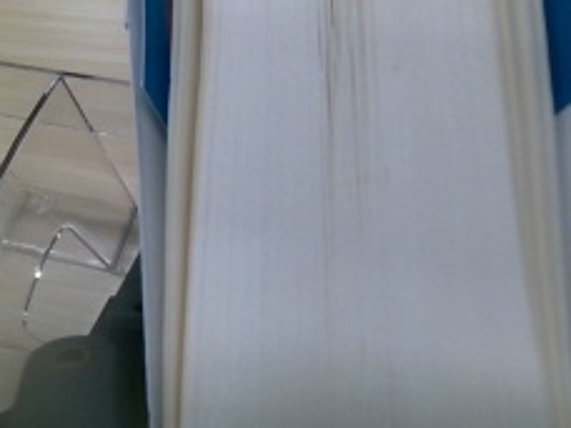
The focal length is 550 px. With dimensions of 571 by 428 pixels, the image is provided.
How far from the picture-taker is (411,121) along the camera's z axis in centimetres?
7.0

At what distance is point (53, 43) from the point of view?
39.0cm

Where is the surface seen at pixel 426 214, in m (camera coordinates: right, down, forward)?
(0.017, 0.000, 0.068)

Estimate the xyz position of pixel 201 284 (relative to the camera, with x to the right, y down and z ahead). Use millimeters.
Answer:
(-10, 9, 66)

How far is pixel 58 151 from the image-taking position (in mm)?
230

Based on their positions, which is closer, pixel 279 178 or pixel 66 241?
pixel 279 178

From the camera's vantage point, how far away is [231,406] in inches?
2.46

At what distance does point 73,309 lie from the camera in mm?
300

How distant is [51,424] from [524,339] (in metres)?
0.06

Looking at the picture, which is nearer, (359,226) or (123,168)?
(359,226)

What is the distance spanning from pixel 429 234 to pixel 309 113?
0.02m

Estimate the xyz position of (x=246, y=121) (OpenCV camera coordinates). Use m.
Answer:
(-0.005, -0.012, 0.070)

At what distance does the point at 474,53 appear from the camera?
0.07m

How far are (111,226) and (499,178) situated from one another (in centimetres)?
28.6

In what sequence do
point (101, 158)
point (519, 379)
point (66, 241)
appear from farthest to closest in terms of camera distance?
1. point (66, 241)
2. point (101, 158)
3. point (519, 379)

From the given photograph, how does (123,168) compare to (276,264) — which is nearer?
(276,264)

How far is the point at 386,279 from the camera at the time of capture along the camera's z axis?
0.07 metres

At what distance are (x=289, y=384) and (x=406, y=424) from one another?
0.56 inches

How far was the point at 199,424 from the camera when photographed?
6.2 cm

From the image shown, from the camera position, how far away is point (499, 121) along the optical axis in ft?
0.23

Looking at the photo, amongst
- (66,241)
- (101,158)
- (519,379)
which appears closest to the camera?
(519,379)

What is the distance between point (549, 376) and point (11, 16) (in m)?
0.45

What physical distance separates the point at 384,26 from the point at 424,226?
0.03m
